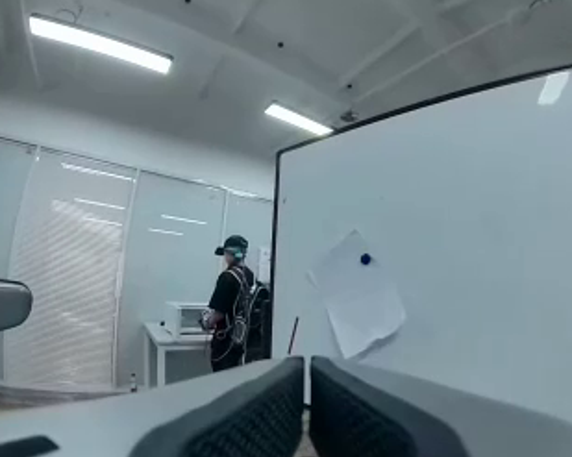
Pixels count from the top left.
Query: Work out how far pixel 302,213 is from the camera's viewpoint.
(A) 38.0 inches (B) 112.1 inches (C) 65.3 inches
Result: (A)
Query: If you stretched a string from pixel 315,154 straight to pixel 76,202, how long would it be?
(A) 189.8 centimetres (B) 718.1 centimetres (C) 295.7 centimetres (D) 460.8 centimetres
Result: (C)
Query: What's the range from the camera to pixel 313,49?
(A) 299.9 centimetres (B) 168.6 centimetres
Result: (A)
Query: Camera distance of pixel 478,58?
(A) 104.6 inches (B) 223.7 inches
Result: (A)
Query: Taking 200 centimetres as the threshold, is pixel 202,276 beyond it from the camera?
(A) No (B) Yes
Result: (B)
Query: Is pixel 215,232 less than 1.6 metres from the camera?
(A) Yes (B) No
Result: (B)
